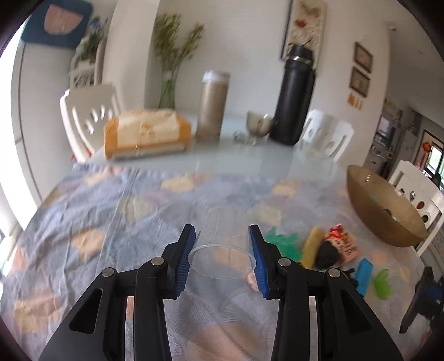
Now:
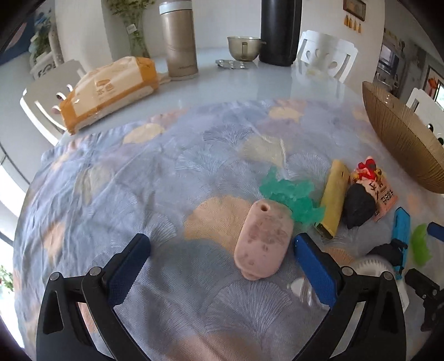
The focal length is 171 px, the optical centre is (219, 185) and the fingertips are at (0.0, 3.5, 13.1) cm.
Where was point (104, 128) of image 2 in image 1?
[141, 167]
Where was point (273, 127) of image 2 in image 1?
[274, 201]
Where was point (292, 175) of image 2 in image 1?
[284, 233]
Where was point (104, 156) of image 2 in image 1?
[145, 191]
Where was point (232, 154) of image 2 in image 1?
[245, 216]
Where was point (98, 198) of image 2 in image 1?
[142, 223]
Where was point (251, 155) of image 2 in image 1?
[258, 218]
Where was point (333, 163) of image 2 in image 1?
[313, 228]
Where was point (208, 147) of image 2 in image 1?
[229, 207]
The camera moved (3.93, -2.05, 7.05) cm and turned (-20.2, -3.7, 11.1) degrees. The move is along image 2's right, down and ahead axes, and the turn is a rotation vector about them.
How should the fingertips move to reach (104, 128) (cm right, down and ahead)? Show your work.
Match in image 1: (141, 167)
Lens distortion: too large to triangulate
Depth ≈ 21.7 cm
Right of the camera ≈ -18.5 cm
Down from the camera ≈ -9.2 cm
Offset = (right, down, depth) - fingertips = (-18.5, -9.2, 21.7) - (0.0, 3.5, 13.1) = (-18.5, -12.7, 8.6) cm
Between the fingers? no
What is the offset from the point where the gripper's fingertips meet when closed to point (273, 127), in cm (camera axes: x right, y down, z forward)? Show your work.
Match in image 1: (274, 201)
Lens distortion: too large to triangulate
Depth ≈ 19.3 cm
Right of the camera ≈ 6.5 cm
Down from the camera ≈ -7.1 cm
Offset = (right, down, depth) - fingertips = (6.5, -7.1, 19.3) - (0.0, 3.5, 13.1) = (6.5, -10.6, 6.2) cm
Between the fingers? no
